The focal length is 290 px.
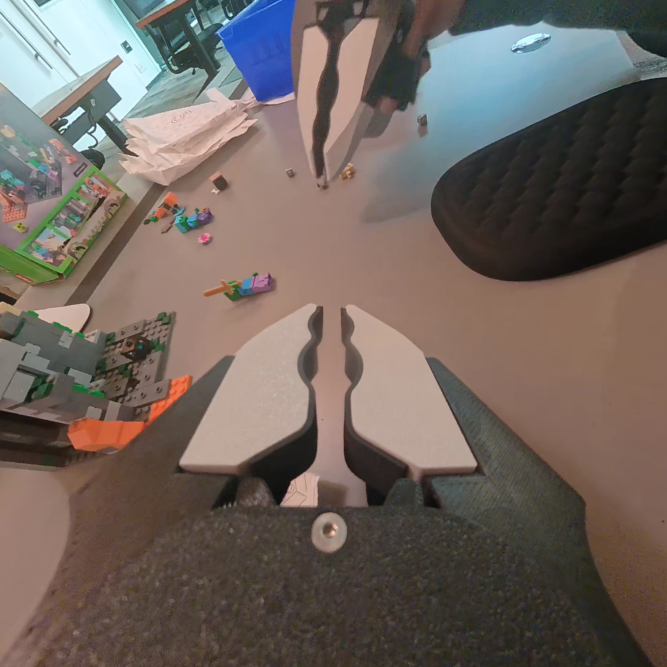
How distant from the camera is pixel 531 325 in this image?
0.167 metres

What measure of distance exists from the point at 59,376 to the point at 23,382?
0.72 inches

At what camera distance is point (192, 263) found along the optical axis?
329 millimetres

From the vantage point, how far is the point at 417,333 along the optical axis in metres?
0.190

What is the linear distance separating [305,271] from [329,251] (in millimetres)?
28

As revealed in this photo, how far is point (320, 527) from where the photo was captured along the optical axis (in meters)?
0.051

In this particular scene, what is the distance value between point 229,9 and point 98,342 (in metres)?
4.595

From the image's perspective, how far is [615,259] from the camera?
0.168 meters

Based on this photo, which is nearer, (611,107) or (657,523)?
(657,523)

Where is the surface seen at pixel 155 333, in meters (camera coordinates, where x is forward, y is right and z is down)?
(0.282, -0.170, 0.000)

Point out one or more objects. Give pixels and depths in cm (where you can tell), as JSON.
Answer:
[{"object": "brick build", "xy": [77, 374]}, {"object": "black cushion", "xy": [560, 193], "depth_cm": 18.0}]

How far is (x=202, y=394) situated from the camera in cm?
8.0

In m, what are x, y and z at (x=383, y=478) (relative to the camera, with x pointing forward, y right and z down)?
(0.070, 0.012, 0.034)

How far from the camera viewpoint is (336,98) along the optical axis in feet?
0.658

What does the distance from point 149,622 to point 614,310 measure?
215mm

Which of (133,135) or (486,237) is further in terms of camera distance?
(133,135)

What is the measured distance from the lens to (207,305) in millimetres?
282

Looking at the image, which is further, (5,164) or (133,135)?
(133,135)
